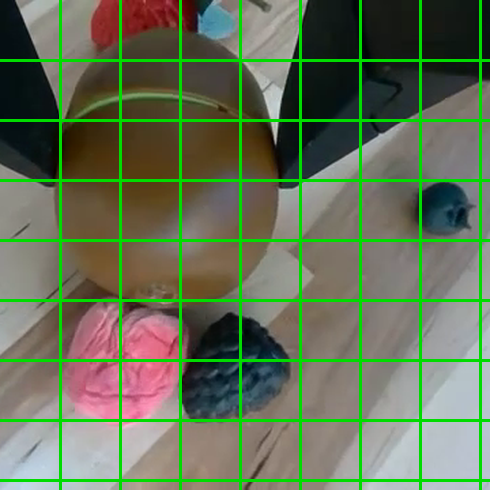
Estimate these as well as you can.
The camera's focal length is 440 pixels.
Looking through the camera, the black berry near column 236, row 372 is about 10.1cm away.
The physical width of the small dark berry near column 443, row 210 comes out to 1.5cm.
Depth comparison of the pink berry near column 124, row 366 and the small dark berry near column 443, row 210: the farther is the small dark berry.
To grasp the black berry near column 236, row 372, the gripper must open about 2.8cm.
